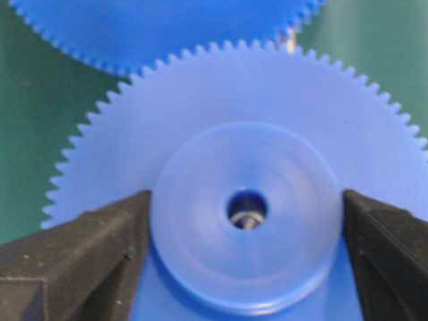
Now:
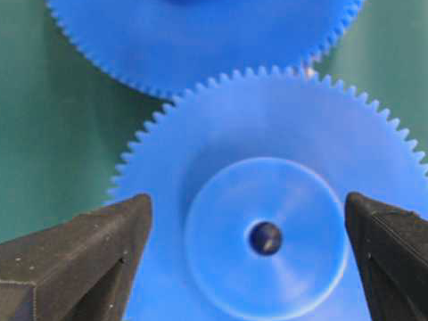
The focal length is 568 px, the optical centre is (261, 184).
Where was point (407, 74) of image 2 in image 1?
[400, 47]
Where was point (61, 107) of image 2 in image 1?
[16, 91]
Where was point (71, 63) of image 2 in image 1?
[26, 42]
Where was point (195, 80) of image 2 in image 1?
[158, 59]
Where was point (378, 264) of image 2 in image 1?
on the gripper
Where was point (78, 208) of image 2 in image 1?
[39, 202]
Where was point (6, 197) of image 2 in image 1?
out of view
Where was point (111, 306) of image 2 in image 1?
on the gripper
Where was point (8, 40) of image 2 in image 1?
out of view
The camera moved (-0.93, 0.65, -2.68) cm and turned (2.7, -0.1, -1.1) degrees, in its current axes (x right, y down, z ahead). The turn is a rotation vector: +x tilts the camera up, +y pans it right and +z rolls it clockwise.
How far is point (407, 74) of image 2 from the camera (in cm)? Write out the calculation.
Same point in image 1: (400, 47)
Lens distortion: small
Corrected for the turn = (400, 47) rotated by (-2.7, 0.1, 1.1) degrees = (402, 78)
Parallax in x = 402 - 407 = -5 px, too small to triangulate
Depth by eye ≈ 27.2 cm
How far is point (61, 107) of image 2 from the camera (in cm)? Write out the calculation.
Same point in image 1: (16, 91)
Lens distortion: small
Corrected for the turn = (16, 91) rotated by (-2.7, 0.1, 1.1) degrees = (20, 114)
Parallax in x = 20 - 61 = -41 px
Pixels from centre = 20 - 261 = -241 px
Depth = (focal length · move right - pixels from centre · move ahead) / parallax = (568 · (-0.93) - (-241) · (-2.68)) / (-41) = (-528.24 - 645.88) / (-41) = -1174.12 / (-41) = 28.6 cm
